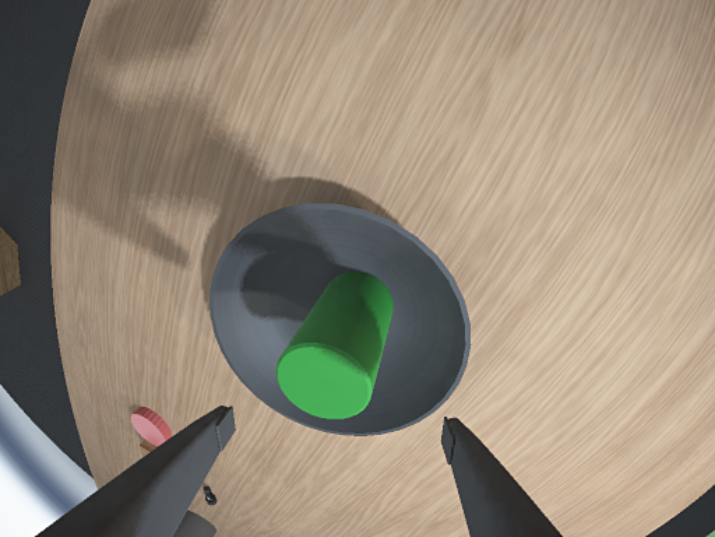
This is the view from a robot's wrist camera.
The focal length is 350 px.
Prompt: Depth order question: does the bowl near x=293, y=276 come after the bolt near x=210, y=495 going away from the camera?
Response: No.

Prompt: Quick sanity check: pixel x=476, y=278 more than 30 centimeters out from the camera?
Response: No.

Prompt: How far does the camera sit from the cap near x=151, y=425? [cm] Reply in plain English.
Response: The depth of the cap near x=151, y=425 is 33 centimeters.

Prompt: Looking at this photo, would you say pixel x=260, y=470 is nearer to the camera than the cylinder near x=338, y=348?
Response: No.

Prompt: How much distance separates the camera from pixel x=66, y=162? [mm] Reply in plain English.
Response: The estimated depth of pixel x=66, y=162 from the camera is 238 millimeters.

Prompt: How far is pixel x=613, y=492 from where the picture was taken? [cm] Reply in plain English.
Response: In camera coordinates, pixel x=613, y=492 has a depth of 25 centimeters.

